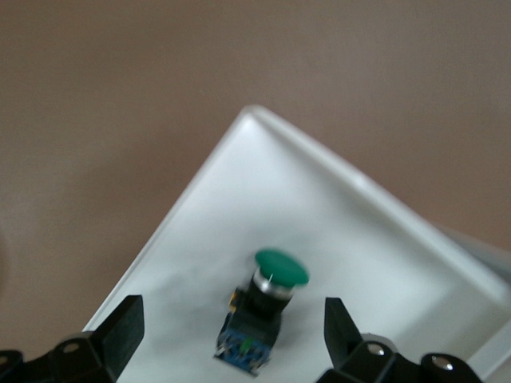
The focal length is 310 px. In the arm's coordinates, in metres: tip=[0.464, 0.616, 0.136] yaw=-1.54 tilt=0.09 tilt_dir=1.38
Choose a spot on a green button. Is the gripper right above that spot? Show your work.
Green button: at (281, 269)
Going straight down, the gripper lands at: (255, 245)
Gap right in the picture ≈ 0.023 m
Gap up in the picture ≈ -0.012 m
Picture right, in the arm's axes = (cos(yaw), sin(yaw)) = (cos(-1.54), sin(-1.54)) = (0.031, -1.000)
Picture up, in the arm's axes = (-sin(yaw), cos(yaw)) = (1.000, 0.031)
Move = gap right × picture right + gap up × picture up = 0.023 × (0.031, -1.000) + (-0.012) × (1.000, 0.031) = (-0.011, -0.023) m
Goal = tip + move = (0.464, 0.616) + (-0.011, -0.023) = (0.453, 0.593) m
Distance to move = √((-0.011)² + (-0.023)²) = 0.025 m
Lined up (within 0.02 m)? 0.025 ≥ 0.02, so no
